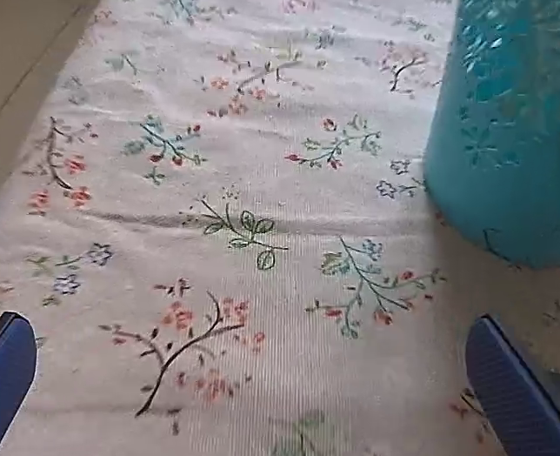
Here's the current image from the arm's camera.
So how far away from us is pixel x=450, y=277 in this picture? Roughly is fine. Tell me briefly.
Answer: Roughly 212 mm.
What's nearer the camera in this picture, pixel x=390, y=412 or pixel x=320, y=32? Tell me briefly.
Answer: Looks like pixel x=390, y=412.
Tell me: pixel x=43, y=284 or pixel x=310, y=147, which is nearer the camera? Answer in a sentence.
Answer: The closer one is pixel x=43, y=284.
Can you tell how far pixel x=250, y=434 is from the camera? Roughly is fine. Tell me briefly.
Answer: 161 mm.
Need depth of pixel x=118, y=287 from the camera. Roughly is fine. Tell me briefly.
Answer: Looks like 188 mm.
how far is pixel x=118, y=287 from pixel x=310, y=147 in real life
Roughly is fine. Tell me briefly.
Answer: About 113 mm.
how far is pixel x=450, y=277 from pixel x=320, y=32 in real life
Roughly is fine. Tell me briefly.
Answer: About 183 mm.
